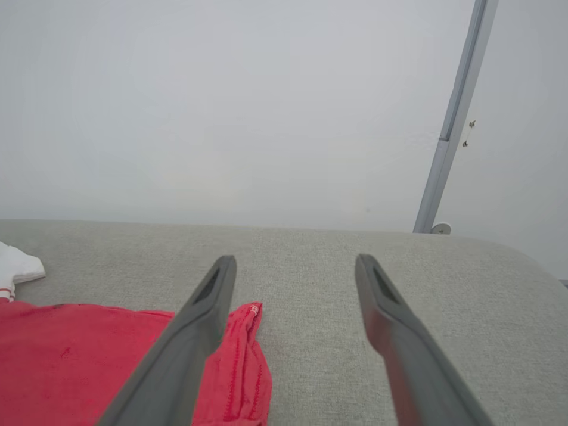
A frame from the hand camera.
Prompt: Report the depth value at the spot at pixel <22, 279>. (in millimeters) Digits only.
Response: 323

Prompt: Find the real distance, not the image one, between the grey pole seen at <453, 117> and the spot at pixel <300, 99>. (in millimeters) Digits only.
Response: 275

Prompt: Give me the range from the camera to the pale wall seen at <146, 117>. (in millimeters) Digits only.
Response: 514

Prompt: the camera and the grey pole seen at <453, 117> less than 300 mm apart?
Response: No.

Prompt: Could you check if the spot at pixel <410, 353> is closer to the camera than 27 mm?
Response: No.

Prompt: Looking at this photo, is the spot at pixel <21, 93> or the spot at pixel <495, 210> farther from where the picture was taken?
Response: spot at pixel <495, 210>

